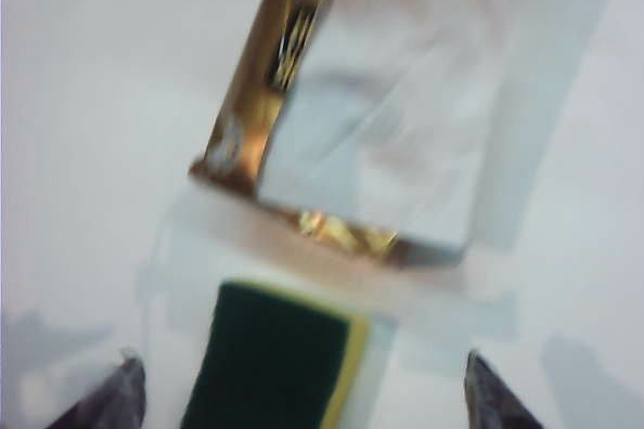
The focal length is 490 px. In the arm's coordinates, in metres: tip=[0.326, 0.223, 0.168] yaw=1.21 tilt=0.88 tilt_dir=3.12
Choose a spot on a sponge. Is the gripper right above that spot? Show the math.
Sponge: at (283, 355)
Going straight down, the gripper lands at: (454, 328)
Gap right in the image ≈ -0.072 m
Gap up in the image ≈ -0.014 m
Image right, in the arm's axes = (cos(yaw), sin(yaw)) = (cos(1.21), sin(1.21)) = (0.353, 0.936)
Image up, in the arm's axes = (-sin(yaw), cos(yaw)) = (-0.936, 0.353)
Move = gap right × image right + gap up × image up = -0.072 × (0.353, 0.936) + (-0.014) × (-0.936, 0.353) = (-0.012, -0.072) m
Goal = tip + move = (0.326, 0.223) + (-0.012, -0.072) = (0.314, 0.151) m
Distance to move = √((-0.012)² + (-0.072)²) = 0.073 m
Lined up (within 0.02 m)? 0.073 ≥ 0.02, so no
